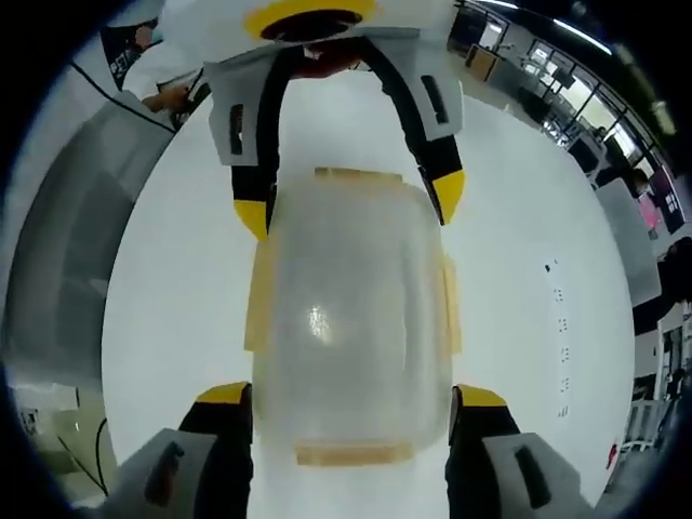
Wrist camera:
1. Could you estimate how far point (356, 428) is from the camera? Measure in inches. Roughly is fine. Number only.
5
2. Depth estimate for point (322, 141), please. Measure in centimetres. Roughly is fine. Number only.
26
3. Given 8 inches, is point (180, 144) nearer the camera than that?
no
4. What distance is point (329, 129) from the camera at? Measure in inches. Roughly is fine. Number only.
11
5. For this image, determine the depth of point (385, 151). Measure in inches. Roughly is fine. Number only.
10
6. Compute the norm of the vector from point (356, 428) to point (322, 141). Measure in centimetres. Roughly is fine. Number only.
31
